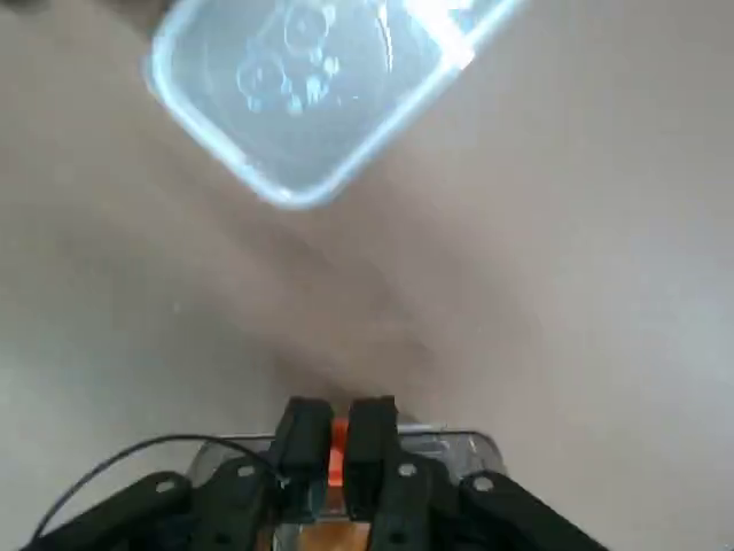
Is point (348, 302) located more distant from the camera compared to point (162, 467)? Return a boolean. false
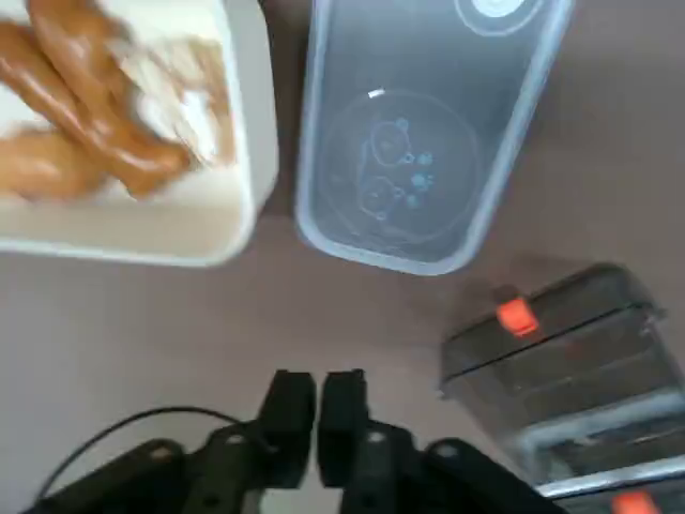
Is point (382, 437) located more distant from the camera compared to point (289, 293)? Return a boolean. false
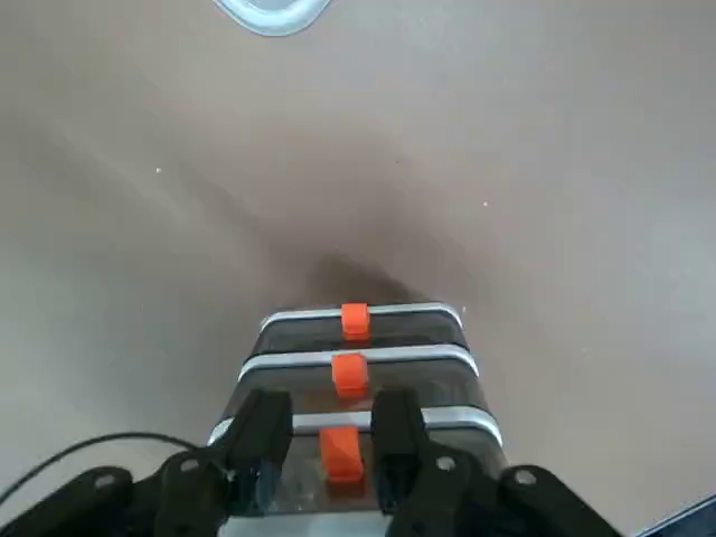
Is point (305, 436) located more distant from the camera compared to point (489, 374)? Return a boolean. false
